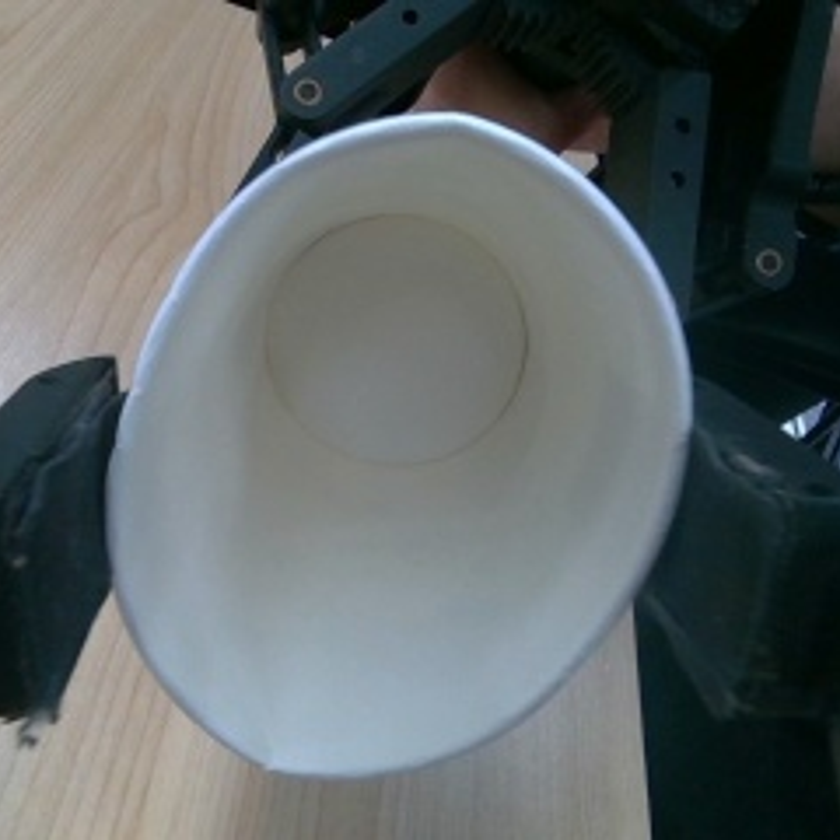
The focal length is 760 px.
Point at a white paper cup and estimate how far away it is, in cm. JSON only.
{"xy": [400, 453], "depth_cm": 16.2}
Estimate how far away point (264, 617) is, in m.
0.10
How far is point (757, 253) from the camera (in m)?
0.14
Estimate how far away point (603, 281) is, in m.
0.09
